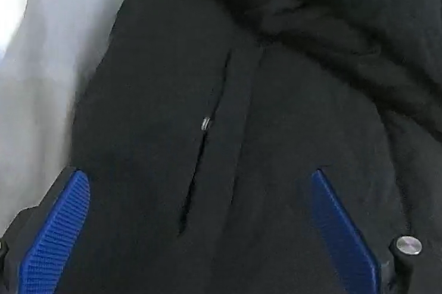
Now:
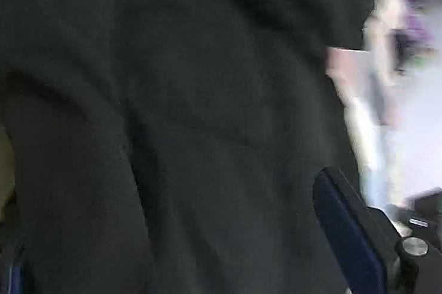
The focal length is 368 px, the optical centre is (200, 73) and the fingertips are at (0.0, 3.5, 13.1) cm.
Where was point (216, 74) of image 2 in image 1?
[341, 166]
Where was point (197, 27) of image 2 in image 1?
[323, 120]
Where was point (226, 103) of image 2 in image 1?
[348, 193]
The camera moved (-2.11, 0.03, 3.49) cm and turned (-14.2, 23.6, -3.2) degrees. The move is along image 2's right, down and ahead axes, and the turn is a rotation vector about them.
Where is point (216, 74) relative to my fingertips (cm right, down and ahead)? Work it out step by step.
In image 1: (341, 166)
Lens distortion: too large to triangulate
Depth by eye ≈ 28.4 cm
Right of the camera = (x − centre x) × depth / focal length = (216 − 200) × 28.4 / 368 = 1.2 cm
Down from the camera = (y − centre y) × depth / focal length = (74 − 73) × 28.4 / 368 = 0.1 cm
From the fingertips = (right, down, depth) − fingertips = (1.2, 0.1, 28.4) − (0.0, 3.5, 13.1) = (1.2, -3.4, 15.3) cm
Would the fingertips close on that exact spot? no
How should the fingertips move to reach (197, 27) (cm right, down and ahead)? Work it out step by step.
In image 1: (323, 120)
Lens distortion: too large to triangulate
Depth by eye ≈ 29.1 cm
Right of the camera = (x − centre x) × depth / focal length = (197 − 200) × 29.1 / 368 = -0.2 cm
Down from the camera = (y − centre y) × depth / focal length = (27 − 73) × 29.1 / 368 = -3.6 cm
From the fingertips = (right, down, depth) − fingertips = (-0.2, -3.6, 29.1) − (0.0, 3.5, 13.1) = (-0.2, -7.1, 16.0) cm
Would the fingertips close on that exact spot? no
